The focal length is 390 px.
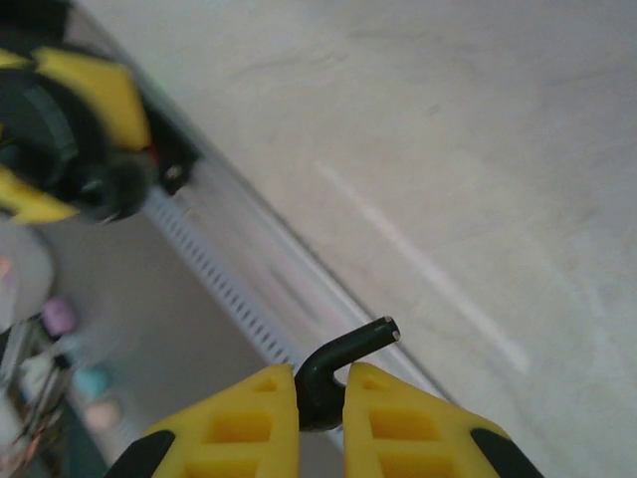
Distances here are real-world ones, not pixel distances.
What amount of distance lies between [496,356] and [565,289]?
0.073 meters

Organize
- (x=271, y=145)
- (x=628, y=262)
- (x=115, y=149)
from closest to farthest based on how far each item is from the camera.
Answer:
(x=115, y=149) < (x=628, y=262) < (x=271, y=145)

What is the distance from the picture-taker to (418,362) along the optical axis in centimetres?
33.6

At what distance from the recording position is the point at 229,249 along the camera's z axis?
0.430 meters

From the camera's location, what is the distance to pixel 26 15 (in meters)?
0.162

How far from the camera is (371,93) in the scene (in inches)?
12.41

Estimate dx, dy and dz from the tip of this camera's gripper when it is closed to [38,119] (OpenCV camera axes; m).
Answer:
(-0.070, -0.065, 0.004)

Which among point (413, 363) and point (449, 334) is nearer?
point (449, 334)

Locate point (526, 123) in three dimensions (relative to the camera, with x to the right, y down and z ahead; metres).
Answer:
(0.144, -0.079, 0.263)

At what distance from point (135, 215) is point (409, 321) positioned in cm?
37.4

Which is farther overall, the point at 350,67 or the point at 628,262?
the point at 350,67

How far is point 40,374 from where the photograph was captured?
2.320ft

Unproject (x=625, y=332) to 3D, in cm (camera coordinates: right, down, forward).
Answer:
(20.5, 6.0, 25.4)

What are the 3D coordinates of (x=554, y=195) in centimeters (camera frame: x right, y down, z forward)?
(16.2, -3.0, 26.1)

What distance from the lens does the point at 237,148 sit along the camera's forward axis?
399 mm

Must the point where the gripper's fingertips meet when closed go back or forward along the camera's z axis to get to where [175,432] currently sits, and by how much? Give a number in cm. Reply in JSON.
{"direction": "back", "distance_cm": 3.0}

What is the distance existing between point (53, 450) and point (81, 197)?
0.984 metres

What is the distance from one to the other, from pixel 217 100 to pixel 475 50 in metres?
0.250

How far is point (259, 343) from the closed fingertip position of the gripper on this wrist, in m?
0.354

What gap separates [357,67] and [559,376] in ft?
0.922

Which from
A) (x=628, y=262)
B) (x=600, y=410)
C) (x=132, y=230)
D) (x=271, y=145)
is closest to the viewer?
(x=628, y=262)

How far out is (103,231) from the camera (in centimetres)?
55.7

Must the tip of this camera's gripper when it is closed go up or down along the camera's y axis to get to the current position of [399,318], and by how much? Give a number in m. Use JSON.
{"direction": "down", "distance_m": 0.032}

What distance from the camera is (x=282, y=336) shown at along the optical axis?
16.26 inches

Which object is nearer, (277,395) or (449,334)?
(277,395)

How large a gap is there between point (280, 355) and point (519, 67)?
1.100ft

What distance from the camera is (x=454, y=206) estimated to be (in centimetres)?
29.7
